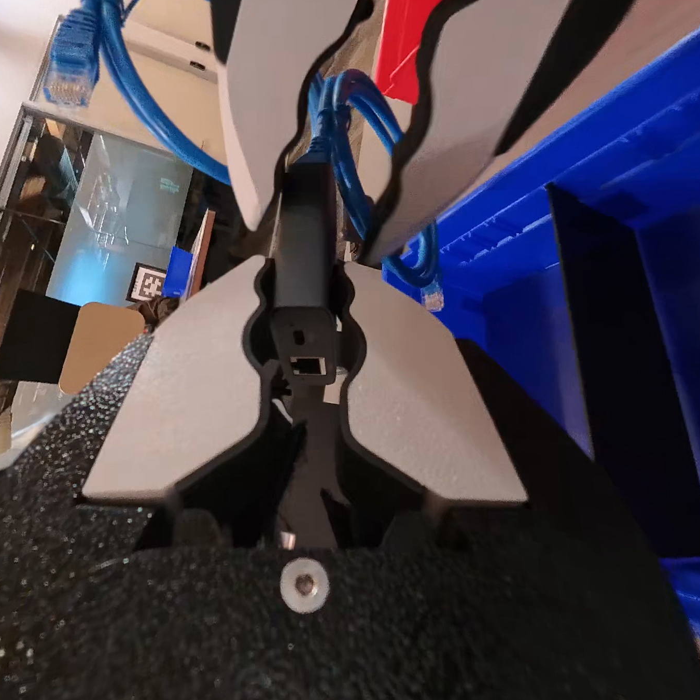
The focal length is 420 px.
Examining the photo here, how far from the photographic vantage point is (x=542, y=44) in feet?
0.323

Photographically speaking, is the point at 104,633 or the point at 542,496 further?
the point at 542,496

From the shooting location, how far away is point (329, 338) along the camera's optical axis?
120 mm

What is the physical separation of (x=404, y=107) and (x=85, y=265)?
365.1 cm

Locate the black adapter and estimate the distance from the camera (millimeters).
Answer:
[301, 243], 117 millimeters

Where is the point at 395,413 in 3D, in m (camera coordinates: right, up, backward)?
(0.007, -0.011, -0.080)

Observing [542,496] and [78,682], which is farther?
[542,496]

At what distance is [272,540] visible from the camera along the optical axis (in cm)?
60.2

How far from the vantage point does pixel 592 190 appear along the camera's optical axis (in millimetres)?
259

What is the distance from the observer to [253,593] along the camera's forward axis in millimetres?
52

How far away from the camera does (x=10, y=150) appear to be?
9.832ft

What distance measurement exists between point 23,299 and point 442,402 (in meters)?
1.576

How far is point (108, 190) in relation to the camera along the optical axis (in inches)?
134.00

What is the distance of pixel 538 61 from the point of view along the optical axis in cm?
10.1

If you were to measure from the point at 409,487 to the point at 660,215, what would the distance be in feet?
0.953

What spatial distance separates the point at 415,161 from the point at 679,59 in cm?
15.2

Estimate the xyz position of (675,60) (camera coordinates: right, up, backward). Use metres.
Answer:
(0.137, 0.125, -0.181)
